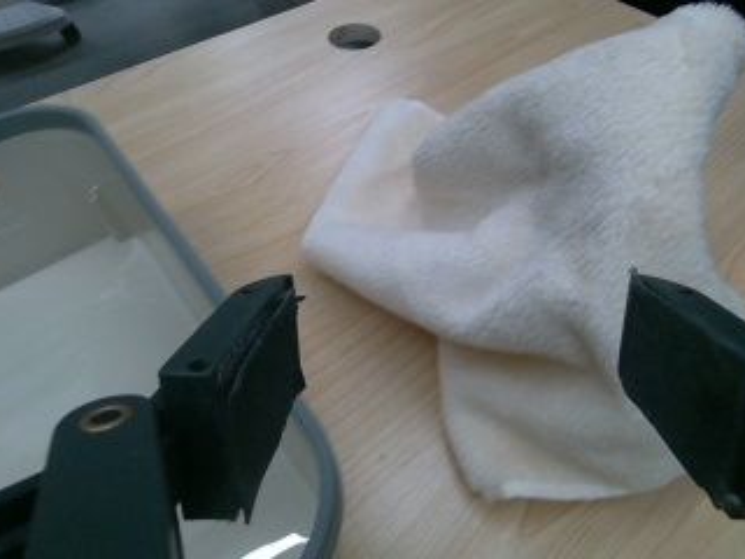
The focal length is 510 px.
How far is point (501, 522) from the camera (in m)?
0.22
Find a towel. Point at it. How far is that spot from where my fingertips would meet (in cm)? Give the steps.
Where the fingertips would meet: pixel (450, 313), depth ≈ 11.4 cm
Towel: pixel (499, 208), depth ≈ 22.4 cm
Forward = object depth - fingertip depth = 22.4 - 11.4 = 11.0 cm
Right of the fingertips ≈ 3.1 cm
Down from the fingertips ≈ -3.9 cm
Distance = sqrt(forward^2 + right^2 + down^2) = sqrt(11.0^2 + 3.1^2 + (-3.9)^2) = 12.1 cm
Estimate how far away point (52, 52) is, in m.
1.53
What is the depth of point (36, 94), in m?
1.40
